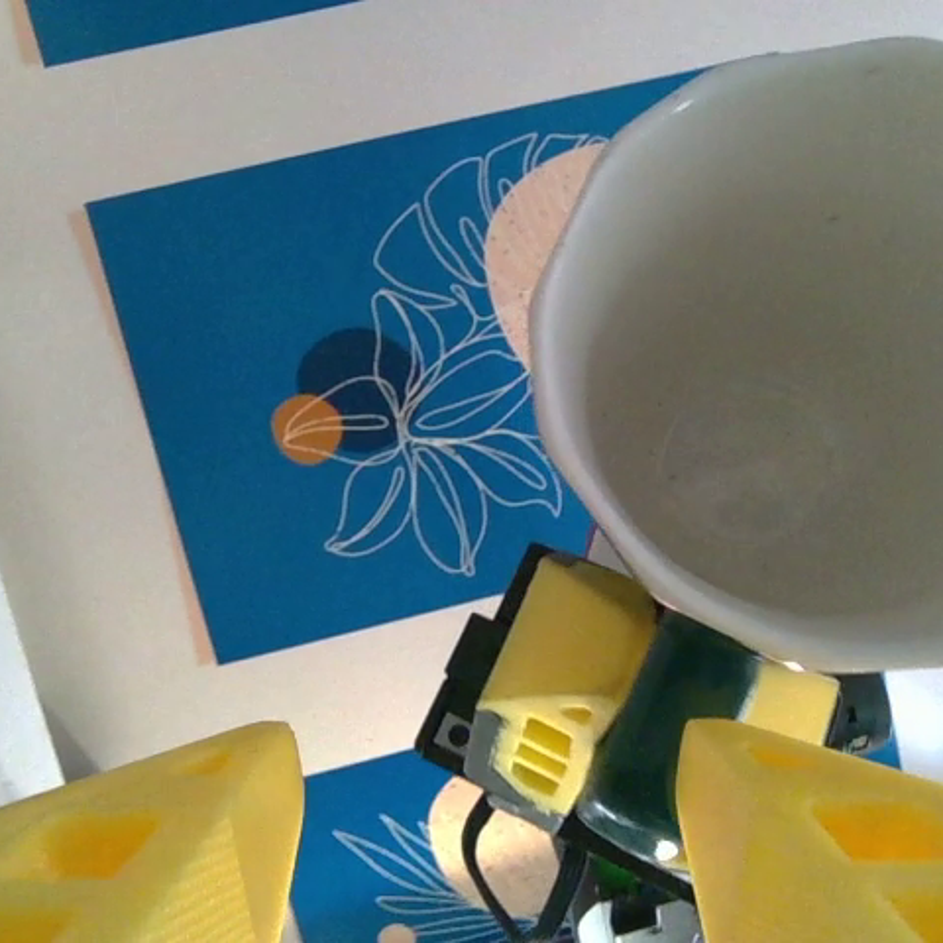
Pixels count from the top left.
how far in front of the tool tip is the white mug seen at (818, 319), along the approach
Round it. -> about 3 in
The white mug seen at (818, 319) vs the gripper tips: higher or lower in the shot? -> higher
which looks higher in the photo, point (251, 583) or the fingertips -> point (251, 583)
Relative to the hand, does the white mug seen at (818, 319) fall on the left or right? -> right
